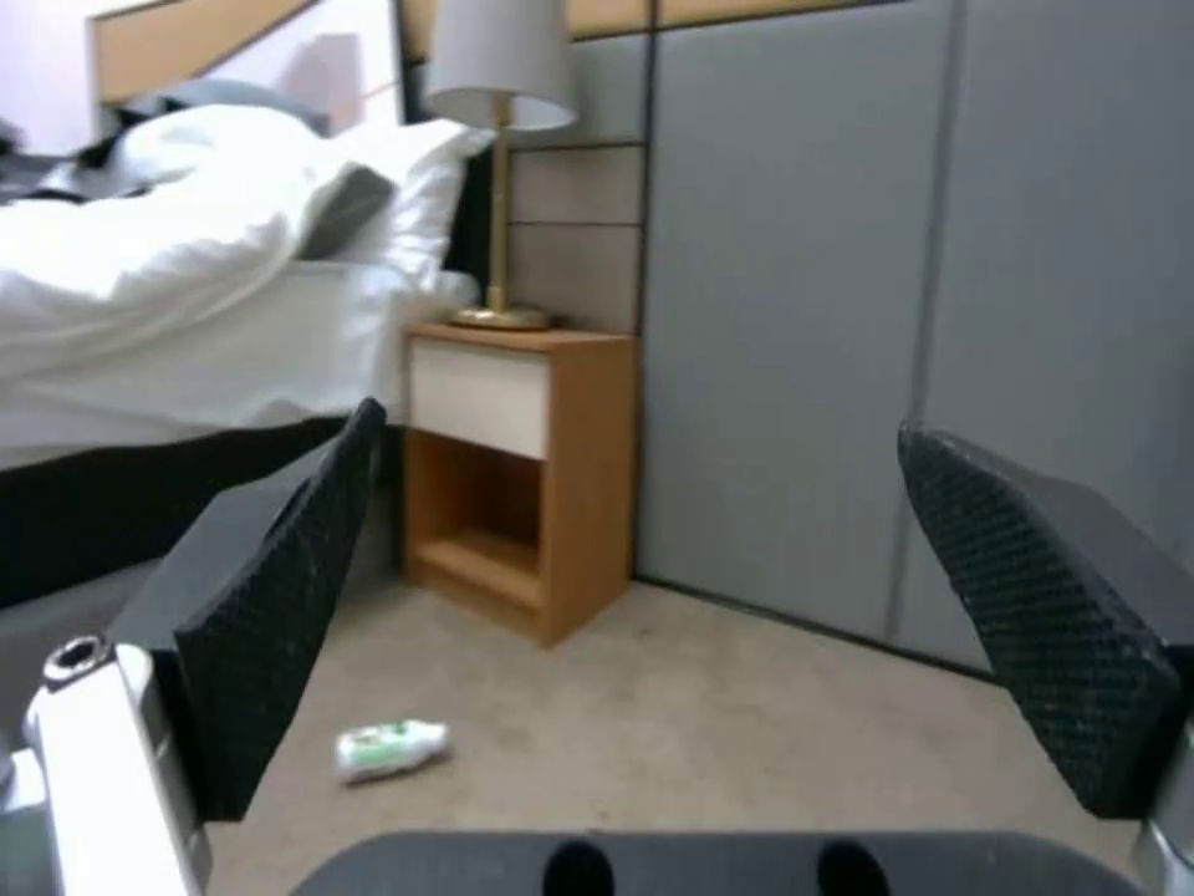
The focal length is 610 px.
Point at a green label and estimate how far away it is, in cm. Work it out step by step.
Location: (391, 748)
Endpoints: (350, 748), (403, 741)
Size in the image = √((403 − 350)² + (748 − 741)²) = 53 px
True size ≈ 6.5 cm
Distance = focal length × true size / size in the image = 610 × 6.5 / 53 = 74.8 cm
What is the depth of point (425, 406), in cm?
122.0
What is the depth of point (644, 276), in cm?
130.0
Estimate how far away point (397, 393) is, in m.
1.211
